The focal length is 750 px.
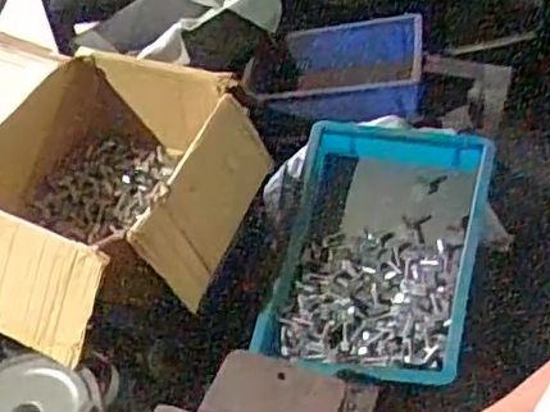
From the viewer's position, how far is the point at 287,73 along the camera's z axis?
1355 mm

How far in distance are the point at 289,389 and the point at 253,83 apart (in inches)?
29.27

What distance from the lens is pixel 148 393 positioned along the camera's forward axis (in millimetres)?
980

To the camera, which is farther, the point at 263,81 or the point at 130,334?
the point at 263,81

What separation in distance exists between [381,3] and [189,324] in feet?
3.095

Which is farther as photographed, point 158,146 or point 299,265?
point 158,146

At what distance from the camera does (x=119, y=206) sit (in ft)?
3.557

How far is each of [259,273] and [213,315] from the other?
86mm

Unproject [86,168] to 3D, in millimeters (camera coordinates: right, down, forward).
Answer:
(-281, -56, 1119)

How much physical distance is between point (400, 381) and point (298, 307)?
174mm

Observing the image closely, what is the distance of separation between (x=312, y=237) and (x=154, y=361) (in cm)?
27.2

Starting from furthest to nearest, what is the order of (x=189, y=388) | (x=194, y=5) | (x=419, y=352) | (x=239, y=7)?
(x=194, y=5) > (x=239, y=7) > (x=189, y=388) > (x=419, y=352)

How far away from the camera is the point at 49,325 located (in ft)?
2.845

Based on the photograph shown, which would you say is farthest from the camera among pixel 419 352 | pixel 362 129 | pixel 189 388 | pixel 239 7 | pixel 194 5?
pixel 194 5

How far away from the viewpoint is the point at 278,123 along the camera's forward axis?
4.018ft

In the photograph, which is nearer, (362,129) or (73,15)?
(362,129)

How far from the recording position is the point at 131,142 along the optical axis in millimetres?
1134

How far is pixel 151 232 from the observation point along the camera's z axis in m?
0.885

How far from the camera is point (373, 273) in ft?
3.311

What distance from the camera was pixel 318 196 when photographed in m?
1.081

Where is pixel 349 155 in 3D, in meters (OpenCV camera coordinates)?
(0.108, -0.073, 1.096)

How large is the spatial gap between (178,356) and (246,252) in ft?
0.538

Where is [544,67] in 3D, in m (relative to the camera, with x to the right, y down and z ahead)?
(0.486, -0.251, 1.376)
